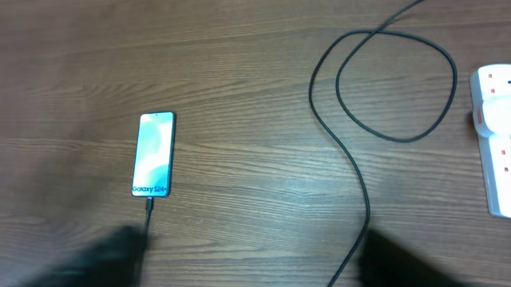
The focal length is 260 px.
Question: I'm aiming for the phone located at (156,127): left or right from here?
Answer: left

Question: Find the depth of the phone located at (156,127).
Answer: around 0.485 m

